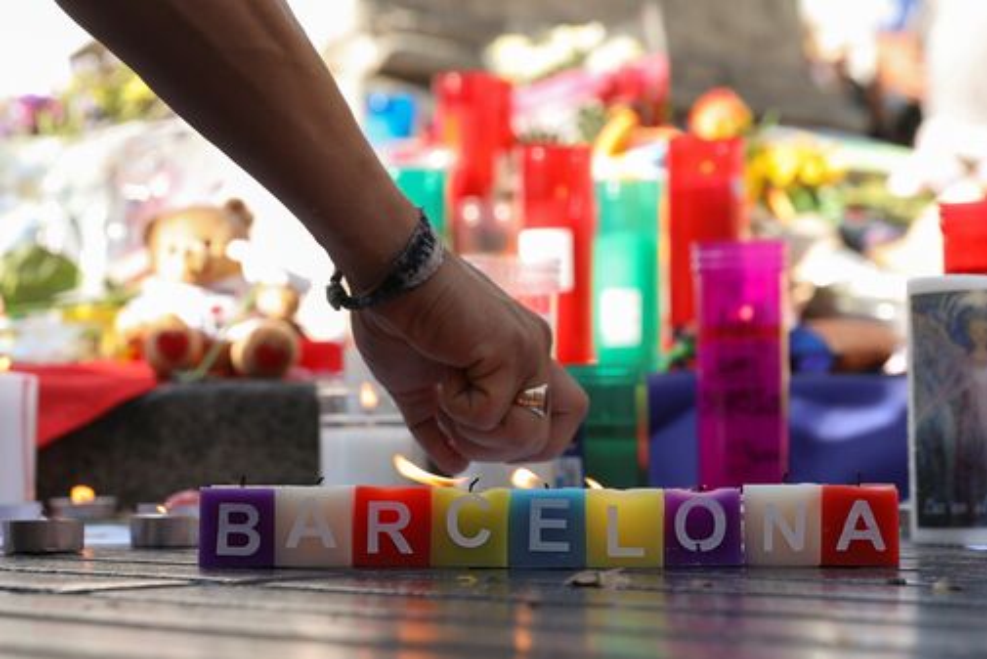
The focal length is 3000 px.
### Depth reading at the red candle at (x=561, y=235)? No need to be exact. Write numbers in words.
two hundred thirty-eight centimetres

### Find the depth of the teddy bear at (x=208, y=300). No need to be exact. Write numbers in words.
two hundred sixty-four centimetres

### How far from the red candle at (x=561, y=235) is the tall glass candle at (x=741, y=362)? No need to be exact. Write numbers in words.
thirty-two centimetres

